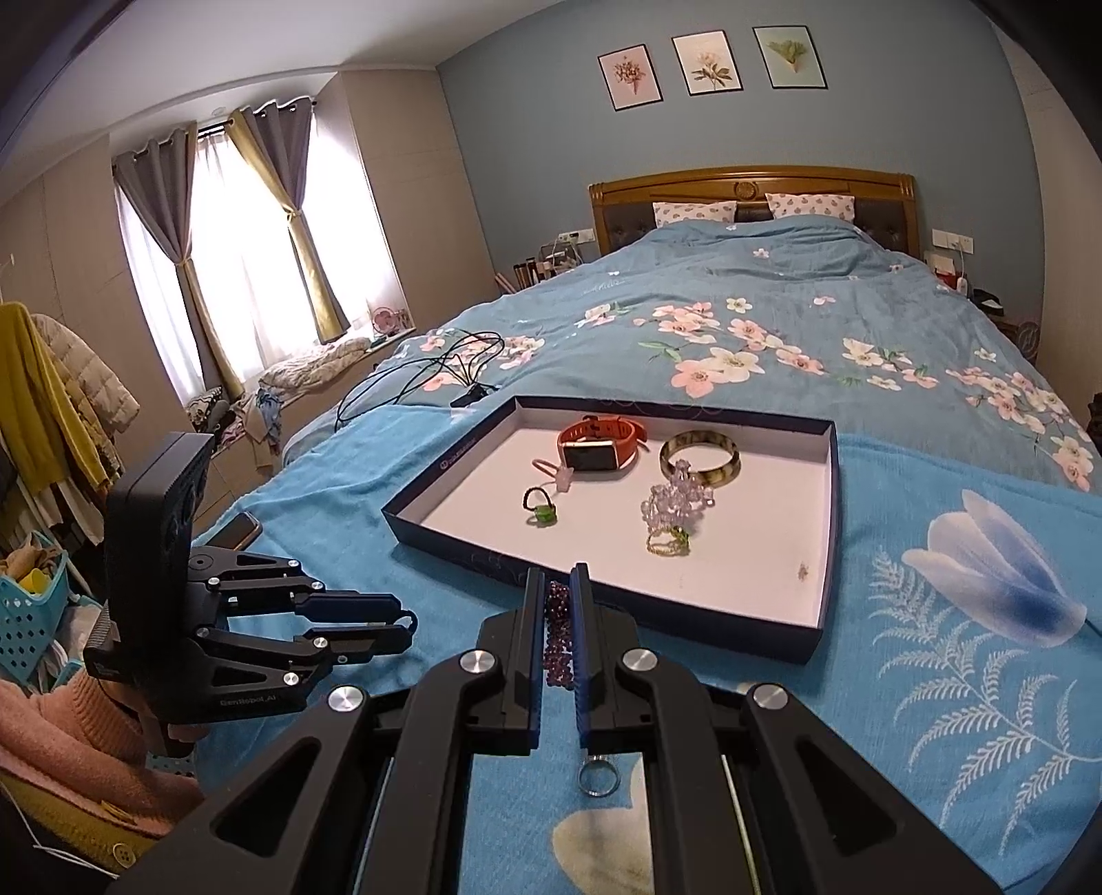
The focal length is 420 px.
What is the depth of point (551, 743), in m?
0.168
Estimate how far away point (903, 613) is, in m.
0.161
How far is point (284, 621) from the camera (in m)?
0.264
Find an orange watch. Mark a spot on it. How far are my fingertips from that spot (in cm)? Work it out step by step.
Where the fingertips would meet: pixel (557, 593), depth ≈ 12.9 cm
Orange watch: pixel (598, 443), depth ≈ 31.8 cm
Forward = object depth - fingertip depth = 31.8 - 12.9 = 18.9 cm
Right of the fingertips ≈ 3.3 cm
Down from the fingertips ≈ -6.2 cm
Distance = sqrt(forward^2 + right^2 + down^2) = sqrt(18.9^2 + 3.3^2 + (-6.2)^2) = 20.2 cm
